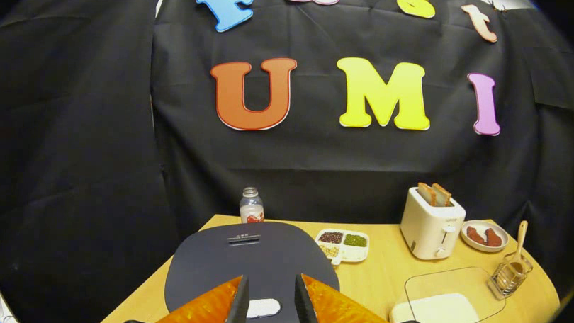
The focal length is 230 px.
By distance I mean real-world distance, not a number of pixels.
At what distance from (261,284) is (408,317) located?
298 millimetres

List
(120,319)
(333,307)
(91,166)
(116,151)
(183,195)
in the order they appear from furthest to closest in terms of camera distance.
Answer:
(183,195)
(116,151)
(91,166)
(120,319)
(333,307)

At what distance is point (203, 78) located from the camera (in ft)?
2.590

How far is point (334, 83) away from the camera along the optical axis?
2.494 ft

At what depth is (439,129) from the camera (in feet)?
2.385

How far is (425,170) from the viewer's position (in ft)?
2.484

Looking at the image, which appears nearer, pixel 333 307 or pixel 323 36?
pixel 333 307

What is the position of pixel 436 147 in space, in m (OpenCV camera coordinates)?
(0.580, -0.074, 0.738)

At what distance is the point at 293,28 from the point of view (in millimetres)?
732

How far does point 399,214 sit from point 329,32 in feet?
2.772

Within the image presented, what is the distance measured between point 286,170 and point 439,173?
60.8 centimetres

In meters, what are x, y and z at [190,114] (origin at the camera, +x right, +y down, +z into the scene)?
(-0.372, -0.215, 0.806)

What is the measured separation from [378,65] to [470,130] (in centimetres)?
47.8

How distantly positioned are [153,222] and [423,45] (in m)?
1.364

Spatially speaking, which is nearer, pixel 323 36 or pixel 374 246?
pixel 374 246

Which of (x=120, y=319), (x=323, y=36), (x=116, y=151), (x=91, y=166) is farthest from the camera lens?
(x=323, y=36)

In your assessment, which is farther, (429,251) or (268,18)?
(268,18)

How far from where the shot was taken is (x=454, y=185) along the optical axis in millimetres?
746

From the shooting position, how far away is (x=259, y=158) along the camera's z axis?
82.4 centimetres

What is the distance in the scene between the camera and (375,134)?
77.3 centimetres

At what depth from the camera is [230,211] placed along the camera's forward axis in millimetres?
883

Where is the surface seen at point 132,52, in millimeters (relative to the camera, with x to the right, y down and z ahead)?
(-601, -510, 637)

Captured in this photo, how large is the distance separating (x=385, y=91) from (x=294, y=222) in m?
0.642
